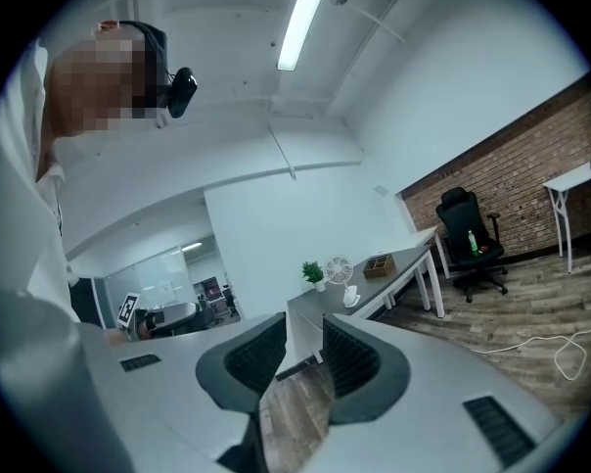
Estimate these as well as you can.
Can you tell how far the fan @ (339, 271) is from the camera? No need to be exact. Write numbers in words. Sixty-nine centimetres
Distance of the surface at (186, 241) from the lens? No need to be exact. Write numbers in words. Two hundred eighty-five centimetres
Of the surface at (408, 227) and the surface at (306, 350), which sits deeper in the scene? The surface at (408, 227)
